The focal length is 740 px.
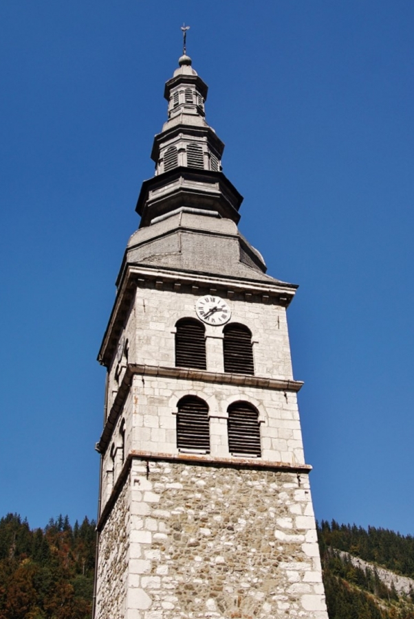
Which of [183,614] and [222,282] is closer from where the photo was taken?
[183,614]

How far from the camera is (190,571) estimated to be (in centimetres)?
1821

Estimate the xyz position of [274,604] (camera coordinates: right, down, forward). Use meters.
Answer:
(1.66, 7.29, 18.27)

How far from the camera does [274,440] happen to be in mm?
21274

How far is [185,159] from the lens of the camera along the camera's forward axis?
31.0 metres

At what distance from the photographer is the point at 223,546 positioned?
18842mm

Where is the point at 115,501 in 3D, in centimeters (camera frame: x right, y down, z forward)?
(-268, 564, 2170)

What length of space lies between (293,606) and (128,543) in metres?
4.39

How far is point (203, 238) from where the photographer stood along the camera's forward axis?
2661cm

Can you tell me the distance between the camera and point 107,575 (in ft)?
69.9

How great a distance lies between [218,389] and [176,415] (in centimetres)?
166

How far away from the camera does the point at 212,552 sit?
18668 millimetres

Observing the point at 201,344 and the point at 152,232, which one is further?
the point at 152,232

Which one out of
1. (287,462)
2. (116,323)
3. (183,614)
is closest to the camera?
(183,614)

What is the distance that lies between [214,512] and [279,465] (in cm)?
241

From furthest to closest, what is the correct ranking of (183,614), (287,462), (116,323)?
1. (116,323)
2. (287,462)
3. (183,614)

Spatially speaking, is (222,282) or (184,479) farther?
(222,282)

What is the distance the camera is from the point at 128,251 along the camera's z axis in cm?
2693

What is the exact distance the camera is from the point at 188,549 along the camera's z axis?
18.5 metres

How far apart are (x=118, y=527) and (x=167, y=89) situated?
78.5 feet

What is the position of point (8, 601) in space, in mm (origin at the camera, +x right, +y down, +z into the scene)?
(-19061, 28080, 70817)

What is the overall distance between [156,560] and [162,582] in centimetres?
57

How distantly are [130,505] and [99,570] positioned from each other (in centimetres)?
533
